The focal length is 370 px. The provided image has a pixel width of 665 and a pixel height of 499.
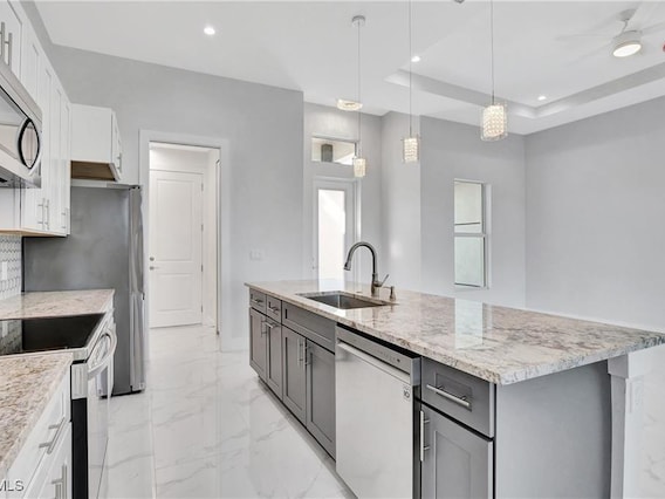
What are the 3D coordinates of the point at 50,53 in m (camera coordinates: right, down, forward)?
(-2.67, -1.86, 3.39)

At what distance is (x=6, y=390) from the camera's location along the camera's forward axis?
92 centimetres

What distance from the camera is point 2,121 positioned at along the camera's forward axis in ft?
3.90

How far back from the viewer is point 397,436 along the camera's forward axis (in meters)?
1.39

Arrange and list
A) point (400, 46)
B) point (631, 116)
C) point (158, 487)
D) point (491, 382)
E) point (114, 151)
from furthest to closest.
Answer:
point (631, 116) → point (400, 46) → point (114, 151) → point (158, 487) → point (491, 382)

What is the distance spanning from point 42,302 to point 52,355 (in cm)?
124

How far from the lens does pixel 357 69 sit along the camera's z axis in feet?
13.4

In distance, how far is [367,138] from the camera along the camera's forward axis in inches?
241

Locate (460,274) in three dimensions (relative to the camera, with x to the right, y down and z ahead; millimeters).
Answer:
(2085, 410, 6156)

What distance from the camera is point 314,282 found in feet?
10.5

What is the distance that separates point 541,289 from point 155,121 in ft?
20.5

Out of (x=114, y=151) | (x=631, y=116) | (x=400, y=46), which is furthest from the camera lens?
(x=631, y=116)

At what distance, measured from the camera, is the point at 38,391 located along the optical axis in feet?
3.01

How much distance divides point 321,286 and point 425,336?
5.36ft

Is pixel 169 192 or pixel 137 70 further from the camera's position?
pixel 169 192

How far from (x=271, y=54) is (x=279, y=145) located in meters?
1.04

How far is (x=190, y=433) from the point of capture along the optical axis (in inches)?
93.4

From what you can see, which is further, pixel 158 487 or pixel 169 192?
pixel 169 192

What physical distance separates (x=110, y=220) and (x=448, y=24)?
3.29 meters

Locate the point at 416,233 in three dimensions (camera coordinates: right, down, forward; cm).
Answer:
(124, -24, 559)

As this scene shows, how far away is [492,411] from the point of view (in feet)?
3.55

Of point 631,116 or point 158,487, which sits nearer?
point 158,487

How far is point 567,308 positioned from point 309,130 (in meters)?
4.88
